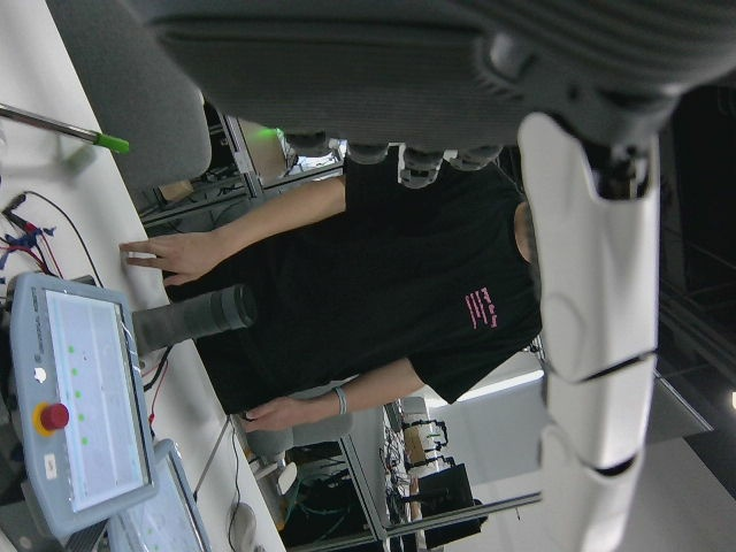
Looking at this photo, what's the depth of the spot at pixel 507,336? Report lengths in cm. approximately 132.3 centimeters
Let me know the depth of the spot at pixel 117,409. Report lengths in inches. approximately 28.8 inches
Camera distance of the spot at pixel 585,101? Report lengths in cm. approximately 8.9 centimeters
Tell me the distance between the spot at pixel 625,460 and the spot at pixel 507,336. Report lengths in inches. approximately 45.8 inches
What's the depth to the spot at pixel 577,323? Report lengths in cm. approximately 15.9 centimeters
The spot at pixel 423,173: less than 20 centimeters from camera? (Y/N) N
